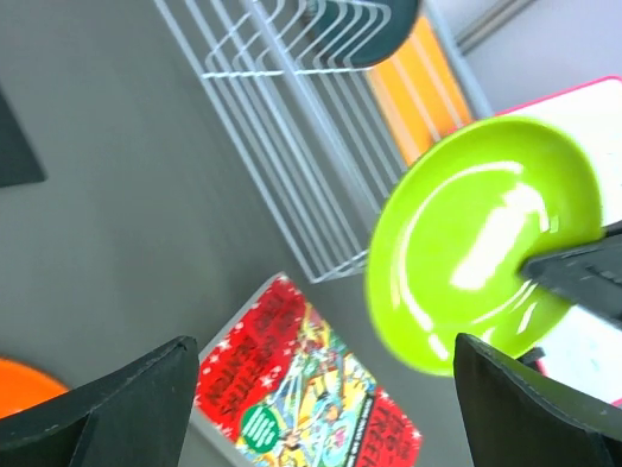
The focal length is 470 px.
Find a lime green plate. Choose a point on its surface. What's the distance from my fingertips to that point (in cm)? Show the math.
Where the fingertips would meet: at (323, 345), depth: about 14.9 cm
Lime green plate: at (506, 193), depth: about 26.4 cm
Forward = object depth - fingertip depth = 26.4 - 14.9 = 11.5 cm
Right of the fingertips: about 10.5 cm
Down from the fingertips: about -7.2 cm
Total distance = sqrt(forward^2 + right^2 + down^2) = sqrt(11.5^2 + 10.5^2 + (-7.2)^2) = 17.2 cm
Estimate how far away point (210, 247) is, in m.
0.35
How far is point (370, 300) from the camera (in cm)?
24.7
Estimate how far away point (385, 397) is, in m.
0.40
